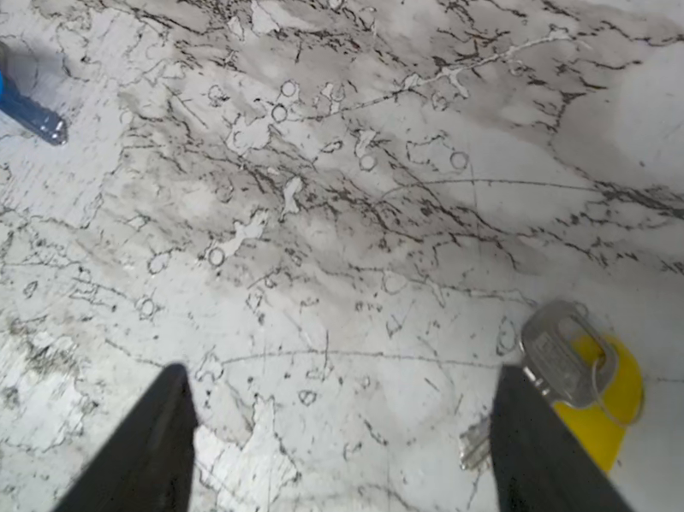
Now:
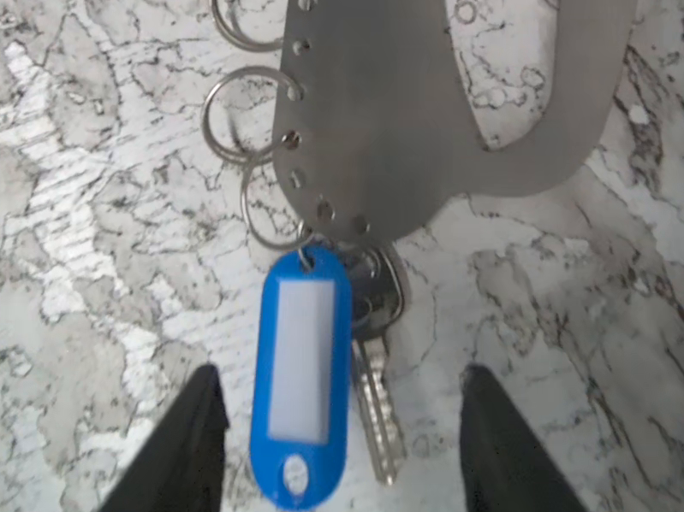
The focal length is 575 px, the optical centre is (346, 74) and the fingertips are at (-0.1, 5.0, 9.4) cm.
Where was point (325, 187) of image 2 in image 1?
out of view
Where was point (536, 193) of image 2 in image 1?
out of view
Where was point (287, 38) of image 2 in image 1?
out of view
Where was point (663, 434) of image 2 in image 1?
[189, 2]
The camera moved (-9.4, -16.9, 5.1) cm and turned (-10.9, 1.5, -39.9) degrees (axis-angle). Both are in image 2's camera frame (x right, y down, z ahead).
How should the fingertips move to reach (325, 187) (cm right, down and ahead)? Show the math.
In image 1: out of view, so can't triangulate
Estimated depth ≈ 13.8 cm
Right of the camera ≈ -0.5 cm
Down from the camera ≈ 2.5 cm
From the fingertips = (right, down, depth) - fingertips = (-0.5, 2.5, 13.8) - (-0.1, 5.0, 9.4) = (-0.4, -2.5, 4.4) cm
Between the fingers? no
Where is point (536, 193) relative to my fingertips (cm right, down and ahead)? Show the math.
In image 1: out of view, so can't triangulate
Estimated depth ≈ 13.9 cm
Right of the camera ≈ 4.6 cm
Down from the camera ≈ 2.7 cm
From the fingertips = (right, down, depth) - fingertips = (4.6, 2.7, 13.9) - (-0.1, 5.0, 9.4) = (4.7, -2.3, 4.5) cm
Between the fingers? no
